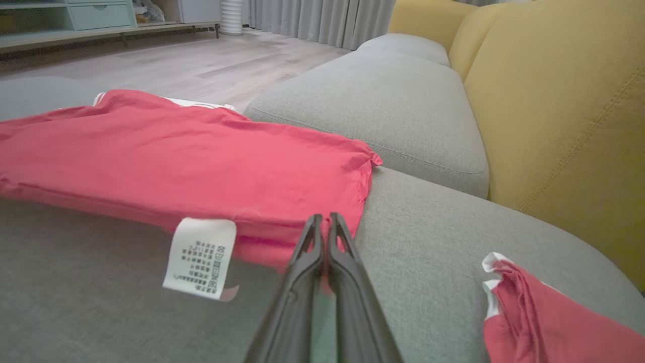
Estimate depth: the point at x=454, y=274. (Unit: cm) 20.7 centimetres
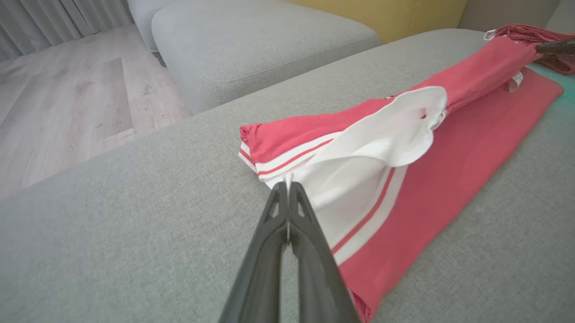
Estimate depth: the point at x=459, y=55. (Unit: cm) 37.0 centimetres
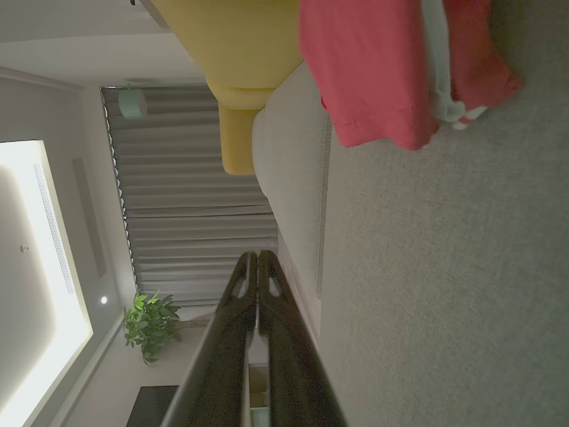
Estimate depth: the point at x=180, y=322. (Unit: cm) 345.1 centimetres
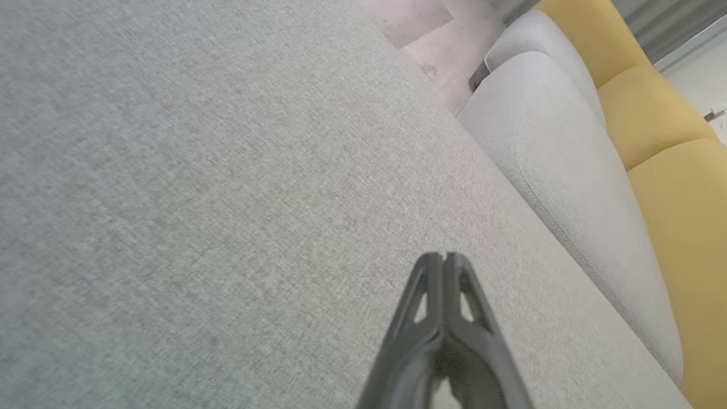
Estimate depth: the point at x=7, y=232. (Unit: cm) 12.9 centimetres
